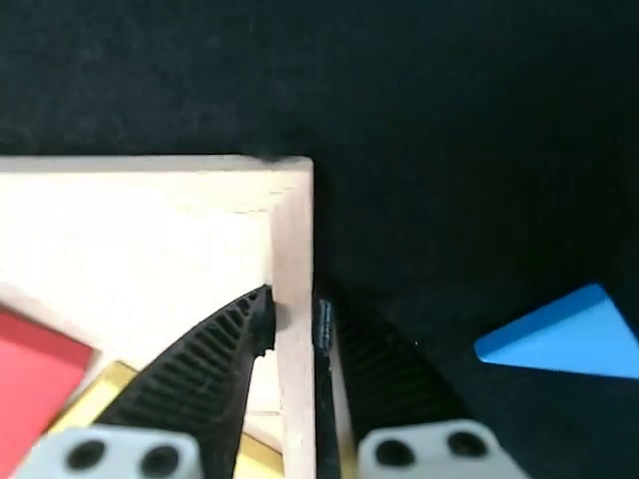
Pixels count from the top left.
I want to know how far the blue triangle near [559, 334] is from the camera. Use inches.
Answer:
4.4 inches.
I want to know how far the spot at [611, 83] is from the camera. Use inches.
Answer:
3.5 inches.
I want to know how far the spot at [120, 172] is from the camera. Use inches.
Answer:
3.9 inches.
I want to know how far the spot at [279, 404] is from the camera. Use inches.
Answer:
5.7 inches.
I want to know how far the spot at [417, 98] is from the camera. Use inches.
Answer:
3.6 inches.
